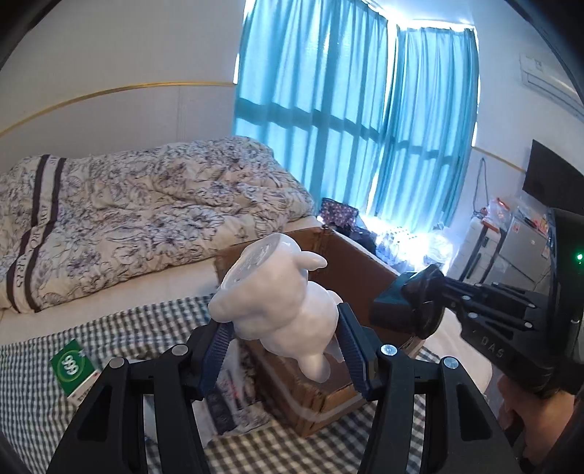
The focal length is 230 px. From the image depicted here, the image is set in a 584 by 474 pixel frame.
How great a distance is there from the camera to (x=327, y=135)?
1618mm

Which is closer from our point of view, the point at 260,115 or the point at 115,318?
the point at 115,318

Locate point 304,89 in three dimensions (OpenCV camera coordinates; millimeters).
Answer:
(151, -1133, 1287)

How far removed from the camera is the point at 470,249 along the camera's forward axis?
1.128m

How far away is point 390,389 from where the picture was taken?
0.173 feet

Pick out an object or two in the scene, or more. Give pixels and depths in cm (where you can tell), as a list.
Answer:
- box (365, 270): 35.9 cm
- green packet (73, 366)
- white bear (281, 310): 8.4 cm
- checked cloth (153, 321): 35.8 cm

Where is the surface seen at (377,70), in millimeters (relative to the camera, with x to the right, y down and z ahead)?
(879, -1672, 1452)

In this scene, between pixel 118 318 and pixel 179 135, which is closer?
pixel 118 318

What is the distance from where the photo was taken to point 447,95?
1220 millimetres

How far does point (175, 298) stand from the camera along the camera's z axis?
0.435 metres

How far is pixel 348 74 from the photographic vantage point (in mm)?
1374

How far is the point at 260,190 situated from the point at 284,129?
97.3cm

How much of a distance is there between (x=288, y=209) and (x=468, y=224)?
162.8 centimetres

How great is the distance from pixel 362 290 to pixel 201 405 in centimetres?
31.1

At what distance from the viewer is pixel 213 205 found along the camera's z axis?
631mm

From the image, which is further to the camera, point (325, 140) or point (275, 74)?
point (325, 140)

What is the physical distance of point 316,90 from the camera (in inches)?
52.66

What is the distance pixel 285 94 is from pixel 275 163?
0.816 m
